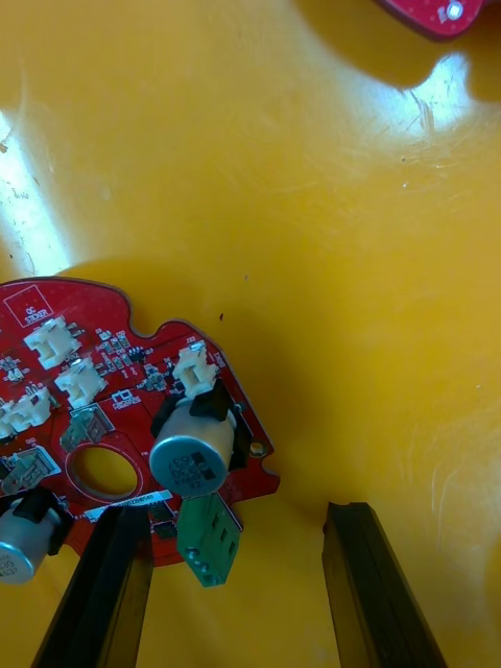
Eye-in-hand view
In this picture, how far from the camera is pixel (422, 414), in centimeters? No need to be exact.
Somewhere near 9 cm.

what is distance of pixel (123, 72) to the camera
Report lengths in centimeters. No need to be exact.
Pixel (123, 72) sits about 9 cm away.

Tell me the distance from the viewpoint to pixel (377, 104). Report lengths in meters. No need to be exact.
Roughly 0.08 m from the viewpoint.

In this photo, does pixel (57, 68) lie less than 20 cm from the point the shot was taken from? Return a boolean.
true

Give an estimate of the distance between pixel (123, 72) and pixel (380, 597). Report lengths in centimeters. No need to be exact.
They're about 12 cm apart.

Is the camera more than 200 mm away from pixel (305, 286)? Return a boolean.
false

